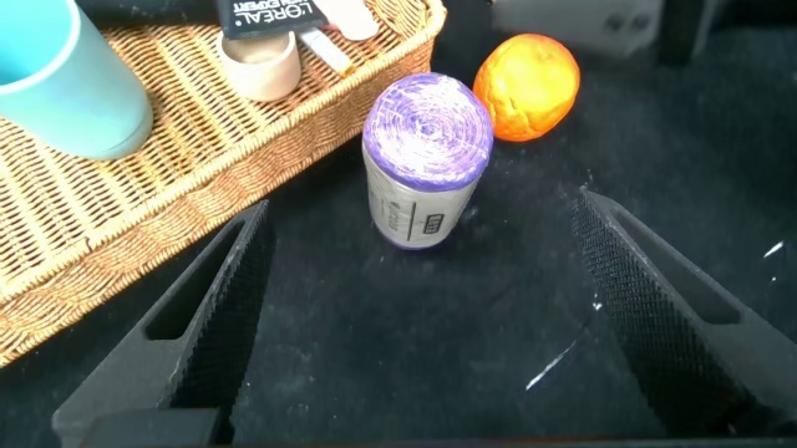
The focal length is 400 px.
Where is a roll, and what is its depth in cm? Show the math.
Location: (427, 132)
Edges: (364, 130), (475, 187)
Apparent span = sqrt((475 - 364)**2 + (187 - 130)**2) = 125 px
Physical span ~ 6.1 cm
Distance from the camera = focal length * physical span / apparent span = 400 * 6.1 / 125 = 19.5 cm
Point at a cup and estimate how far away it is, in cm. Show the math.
Location: (244, 57)
Edges: (223, 67), (299, 65)
Apparent span = sqrt((299 - 223)**2 + (67 - 65)**2) = 76 px
Physical span ~ 5.3 cm
Distance from the camera = focal length * physical span / apparent span = 400 * 5.3 / 76 = 27.9 cm
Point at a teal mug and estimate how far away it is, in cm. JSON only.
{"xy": [72, 93], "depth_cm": 22.5}
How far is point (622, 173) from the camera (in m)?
0.32
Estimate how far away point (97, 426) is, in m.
0.06
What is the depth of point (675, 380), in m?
0.08
